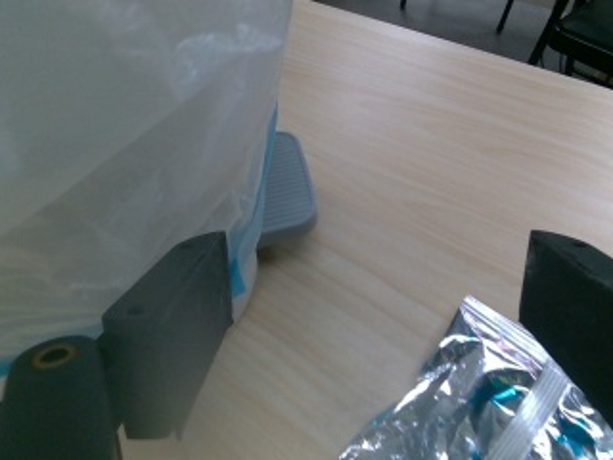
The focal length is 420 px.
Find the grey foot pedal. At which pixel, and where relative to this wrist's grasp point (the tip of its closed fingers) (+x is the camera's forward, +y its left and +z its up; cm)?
[284,196], offset (10.3, 2.9, 2.3)

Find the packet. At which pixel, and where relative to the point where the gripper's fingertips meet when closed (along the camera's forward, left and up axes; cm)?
(481, 403), offset (5.3, -5.3, -6.4)

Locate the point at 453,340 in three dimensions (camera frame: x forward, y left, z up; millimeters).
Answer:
(182, -66, -49)

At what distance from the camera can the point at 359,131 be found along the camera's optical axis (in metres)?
0.276

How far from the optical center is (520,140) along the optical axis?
0.261m

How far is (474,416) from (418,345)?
3.7 centimetres

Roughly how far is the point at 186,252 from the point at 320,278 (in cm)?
12.6

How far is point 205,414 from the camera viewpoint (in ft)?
0.577

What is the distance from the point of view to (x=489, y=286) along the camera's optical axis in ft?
0.658

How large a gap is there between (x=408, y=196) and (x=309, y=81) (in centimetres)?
13.1

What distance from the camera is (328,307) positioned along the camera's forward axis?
0.201 metres

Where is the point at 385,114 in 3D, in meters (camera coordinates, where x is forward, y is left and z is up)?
(0.285, -0.056, 0.080)

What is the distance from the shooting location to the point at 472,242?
217 mm

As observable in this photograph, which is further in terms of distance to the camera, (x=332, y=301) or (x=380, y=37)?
(x=380, y=37)

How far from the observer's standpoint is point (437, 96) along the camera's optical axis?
0.964ft

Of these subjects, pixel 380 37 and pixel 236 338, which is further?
pixel 380 37

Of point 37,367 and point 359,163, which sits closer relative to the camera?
point 37,367

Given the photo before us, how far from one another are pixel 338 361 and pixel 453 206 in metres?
0.111

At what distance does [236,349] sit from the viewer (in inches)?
7.55
